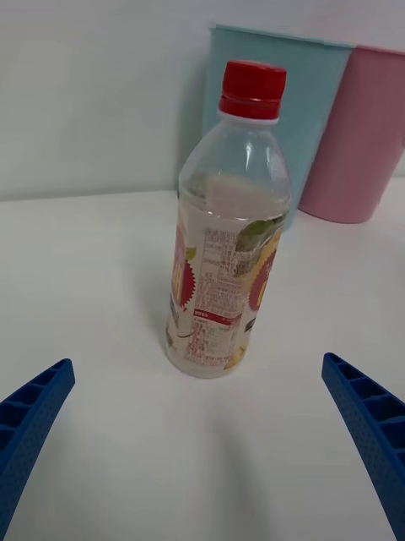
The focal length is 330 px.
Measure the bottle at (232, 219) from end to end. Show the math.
Actual span ≈ 20.2 cm
Edge pixels: (218, 377), (246, 62)
Span in the image = sqrt((246 - 218)^2 + (377 - 62)^2) = 316 px
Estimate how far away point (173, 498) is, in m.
0.183
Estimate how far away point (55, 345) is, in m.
0.262
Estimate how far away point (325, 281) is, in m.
0.373
